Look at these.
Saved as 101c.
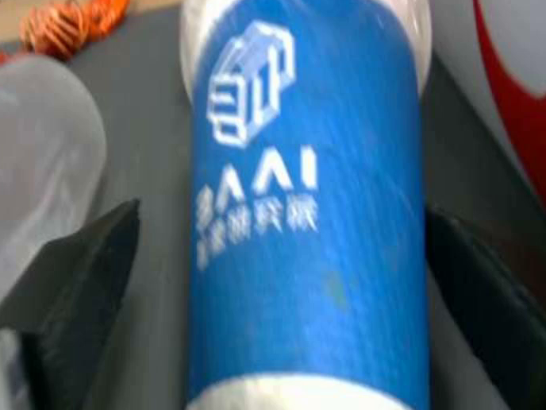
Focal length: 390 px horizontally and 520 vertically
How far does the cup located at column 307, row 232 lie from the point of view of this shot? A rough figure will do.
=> The camera is 8 centimetres from the cup located at column 307, row 232.
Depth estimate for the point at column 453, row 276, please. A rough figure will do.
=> Depth: 11 centimetres.
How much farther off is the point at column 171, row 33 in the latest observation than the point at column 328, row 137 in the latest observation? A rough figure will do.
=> 22 centimetres behind.
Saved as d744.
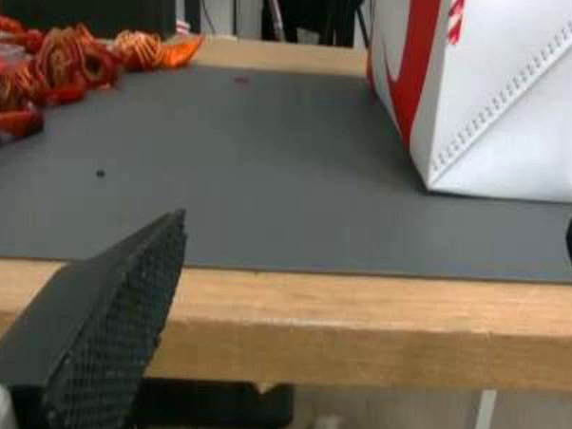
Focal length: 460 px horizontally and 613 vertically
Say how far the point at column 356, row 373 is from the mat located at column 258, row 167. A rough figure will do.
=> Best guess: 15 centimetres.
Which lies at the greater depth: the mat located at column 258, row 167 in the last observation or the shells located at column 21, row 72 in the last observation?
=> The more distant is the shells.
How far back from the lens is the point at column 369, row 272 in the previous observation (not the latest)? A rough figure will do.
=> Close to 8 centimetres.
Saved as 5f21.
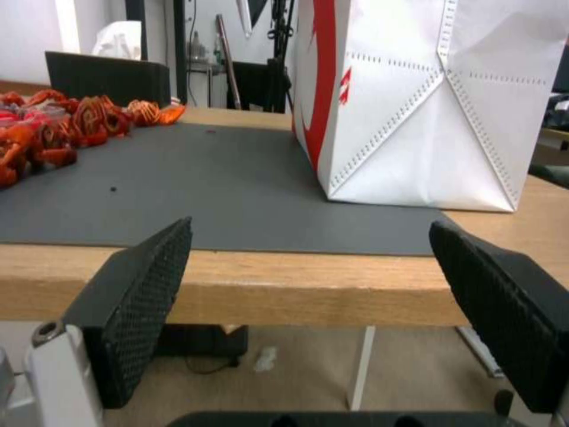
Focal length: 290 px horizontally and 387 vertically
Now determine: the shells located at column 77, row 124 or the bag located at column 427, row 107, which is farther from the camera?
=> I'd go with the shells.
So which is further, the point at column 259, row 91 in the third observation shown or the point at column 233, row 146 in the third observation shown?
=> The point at column 259, row 91 in the third observation shown is further.
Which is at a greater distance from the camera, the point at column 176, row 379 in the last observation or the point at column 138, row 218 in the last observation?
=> The point at column 176, row 379 in the last observation is further.
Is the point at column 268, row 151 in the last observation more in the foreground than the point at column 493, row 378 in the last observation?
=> yes
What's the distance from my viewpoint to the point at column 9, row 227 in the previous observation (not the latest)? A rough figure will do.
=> The depth is 24 centimetres.
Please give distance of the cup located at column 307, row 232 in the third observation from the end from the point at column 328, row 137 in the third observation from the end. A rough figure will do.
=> Around 2 centimetres.
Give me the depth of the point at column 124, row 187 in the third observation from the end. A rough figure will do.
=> Close to 20 centimetres.
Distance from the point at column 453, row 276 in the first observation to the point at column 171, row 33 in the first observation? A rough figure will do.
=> About 27 centimetres, straight-line.
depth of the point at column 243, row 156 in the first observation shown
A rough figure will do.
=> About 10 centimetres.
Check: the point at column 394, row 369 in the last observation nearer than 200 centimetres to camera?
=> yes
